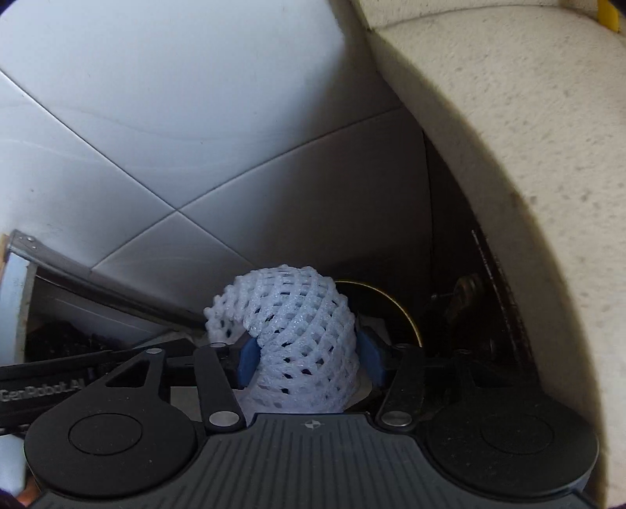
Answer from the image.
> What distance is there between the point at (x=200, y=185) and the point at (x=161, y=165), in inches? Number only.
1.6
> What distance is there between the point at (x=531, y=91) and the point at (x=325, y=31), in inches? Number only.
4.8
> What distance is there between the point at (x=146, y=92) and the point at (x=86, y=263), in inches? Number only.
9.6
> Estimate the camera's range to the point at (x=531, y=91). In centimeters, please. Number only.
7.2
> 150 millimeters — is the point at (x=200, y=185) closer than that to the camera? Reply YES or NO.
NO
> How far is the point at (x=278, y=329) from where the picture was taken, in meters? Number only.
0.123
